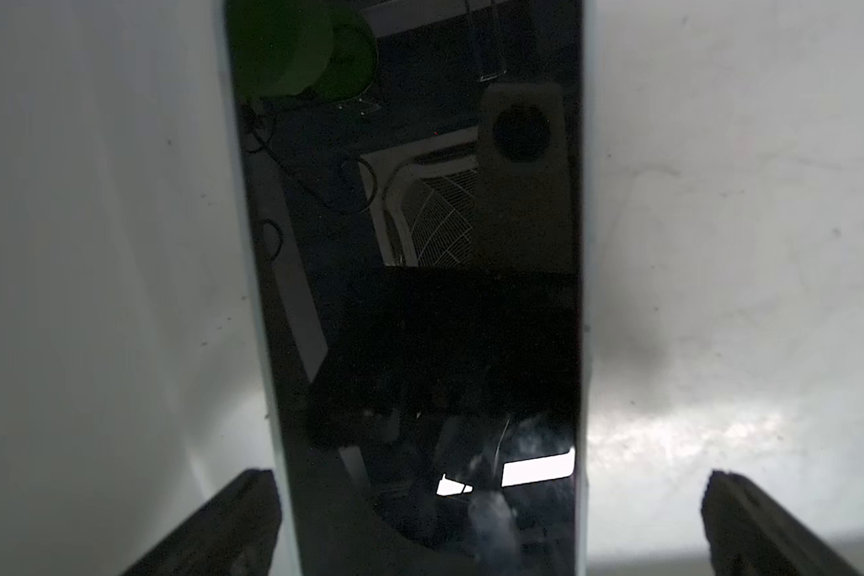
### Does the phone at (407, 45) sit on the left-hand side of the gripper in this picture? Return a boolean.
true

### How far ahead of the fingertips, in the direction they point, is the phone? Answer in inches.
approximately 1.5 inches

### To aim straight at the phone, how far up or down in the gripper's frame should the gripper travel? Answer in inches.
up: 3.2 inches

